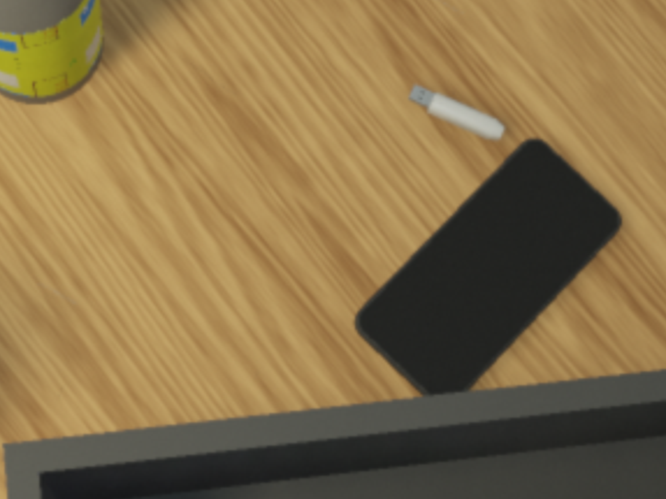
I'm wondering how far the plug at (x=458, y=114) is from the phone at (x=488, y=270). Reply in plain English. ~84 mm
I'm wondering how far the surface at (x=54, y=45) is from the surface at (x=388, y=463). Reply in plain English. ~262 mm
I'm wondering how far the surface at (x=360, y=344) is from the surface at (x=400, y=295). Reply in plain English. ~33 mm
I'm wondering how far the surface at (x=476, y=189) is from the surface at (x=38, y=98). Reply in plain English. ~233 mm
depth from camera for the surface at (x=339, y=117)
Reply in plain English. The surface at (x=339, y=117) sits about 1074 mm away.
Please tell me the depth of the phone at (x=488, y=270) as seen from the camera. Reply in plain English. I'd estimate 1054 mm.
